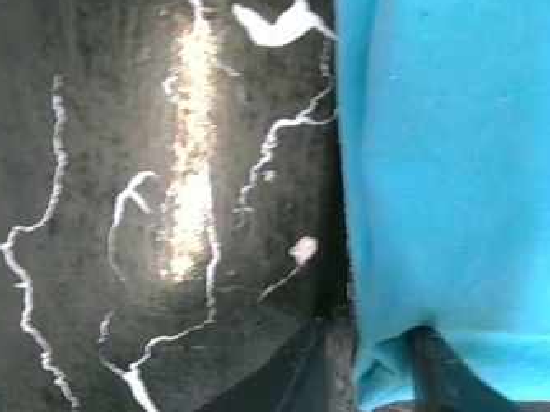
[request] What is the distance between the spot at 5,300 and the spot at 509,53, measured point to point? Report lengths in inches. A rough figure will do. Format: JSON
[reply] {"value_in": 5}
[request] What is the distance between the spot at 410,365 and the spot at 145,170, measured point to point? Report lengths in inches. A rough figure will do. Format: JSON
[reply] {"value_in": 3}
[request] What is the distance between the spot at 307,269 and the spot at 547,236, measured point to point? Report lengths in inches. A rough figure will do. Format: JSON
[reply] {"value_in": 2}
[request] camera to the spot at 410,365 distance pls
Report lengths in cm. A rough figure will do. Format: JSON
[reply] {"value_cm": 14}
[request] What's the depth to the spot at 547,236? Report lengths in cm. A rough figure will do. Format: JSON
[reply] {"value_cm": 12}
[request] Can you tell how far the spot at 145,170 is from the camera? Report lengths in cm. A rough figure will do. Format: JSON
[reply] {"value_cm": 14}
